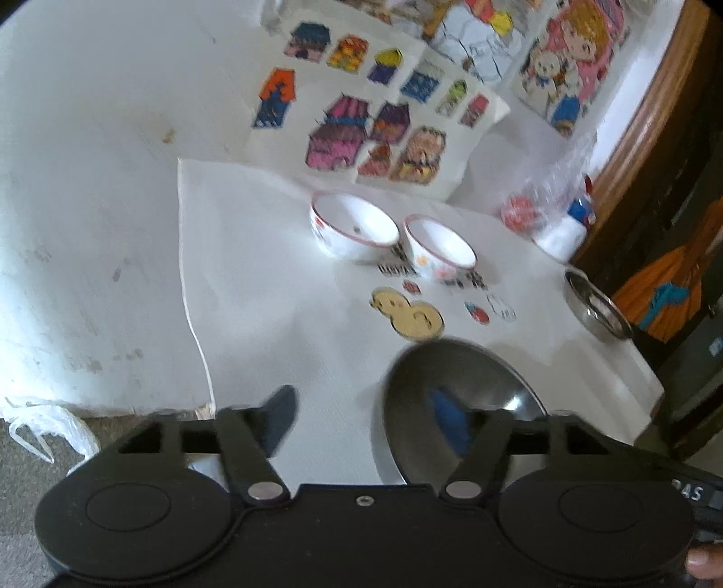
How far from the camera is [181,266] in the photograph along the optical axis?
0.232 meters

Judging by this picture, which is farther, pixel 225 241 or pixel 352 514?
pixel 225 241

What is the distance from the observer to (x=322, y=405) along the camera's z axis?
0.200 meters

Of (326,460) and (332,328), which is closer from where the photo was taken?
(326,460)

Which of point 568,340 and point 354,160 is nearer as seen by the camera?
point 568,340

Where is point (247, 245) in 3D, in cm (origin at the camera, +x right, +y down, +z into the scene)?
(-10.0, -5.8, 27.7)

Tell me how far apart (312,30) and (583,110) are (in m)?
0.593

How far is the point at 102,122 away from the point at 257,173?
0.213 metres

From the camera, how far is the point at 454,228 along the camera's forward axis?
0.508 m

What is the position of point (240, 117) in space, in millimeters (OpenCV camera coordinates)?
(-147, -232, 335)

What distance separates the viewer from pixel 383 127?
1.381ft

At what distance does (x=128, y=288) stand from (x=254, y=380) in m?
0.391

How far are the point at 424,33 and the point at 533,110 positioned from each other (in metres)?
0.285

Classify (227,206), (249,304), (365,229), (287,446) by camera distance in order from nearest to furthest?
(287,446), (249,304), (227,206), (365,229)

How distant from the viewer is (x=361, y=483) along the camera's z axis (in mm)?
173

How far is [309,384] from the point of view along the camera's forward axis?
0.679 ft

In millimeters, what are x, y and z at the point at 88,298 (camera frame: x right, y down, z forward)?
(-432, -23, 402)

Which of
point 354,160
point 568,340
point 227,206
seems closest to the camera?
point 227,206

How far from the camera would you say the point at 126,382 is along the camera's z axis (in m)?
0.573

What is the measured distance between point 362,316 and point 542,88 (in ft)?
1.814

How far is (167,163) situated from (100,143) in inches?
3.83

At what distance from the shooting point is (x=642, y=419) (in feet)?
1.125

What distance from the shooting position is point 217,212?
0.293m
